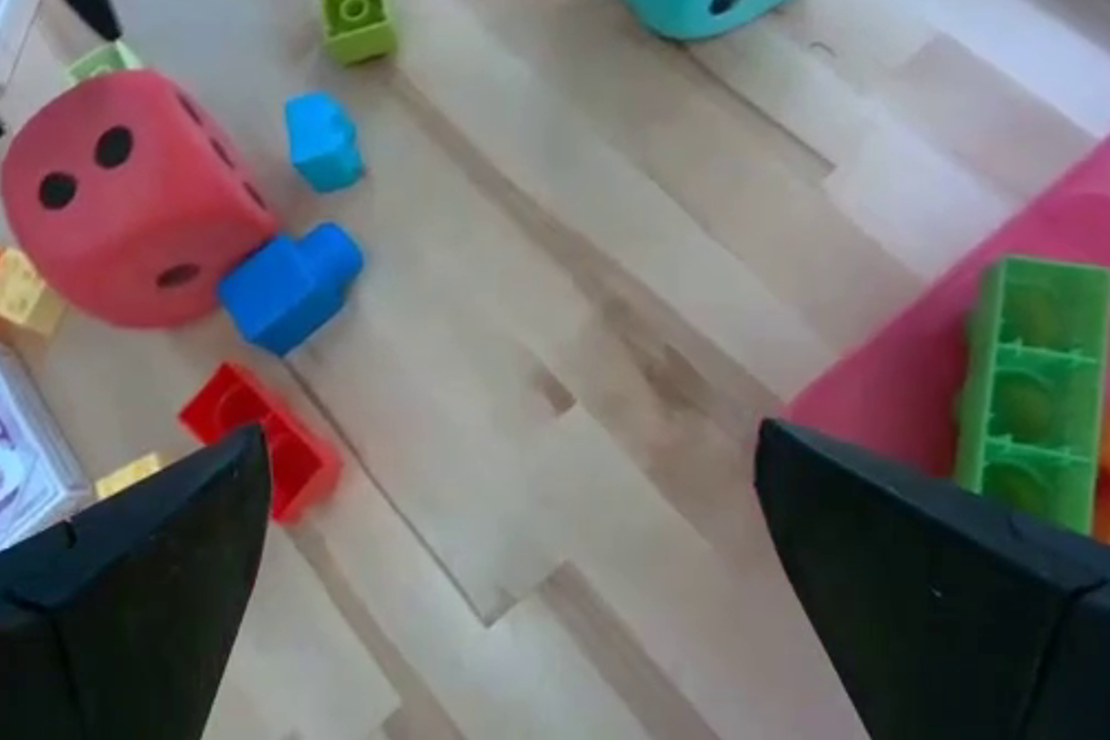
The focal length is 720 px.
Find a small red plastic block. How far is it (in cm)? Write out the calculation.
Location: (234, 404)
Endpoints: (205, 385), (321, 500)
Span in the image = √((321 - 205)² + (500 - 385)²) = 163 px
Real span ≈ 6.7 cm
Depth = focal length × real span / span in the image = 720 × 6.7 / 163 = 29.6 cm
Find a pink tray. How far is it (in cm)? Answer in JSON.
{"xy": [1095, 221], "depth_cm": 27.0}
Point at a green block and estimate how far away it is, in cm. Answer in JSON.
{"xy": [1042, 316], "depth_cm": 24.1}
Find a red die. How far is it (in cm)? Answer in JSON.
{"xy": [137, 210], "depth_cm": 26.5}
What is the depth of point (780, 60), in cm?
31.1
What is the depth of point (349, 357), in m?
0.321
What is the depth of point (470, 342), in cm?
31.1
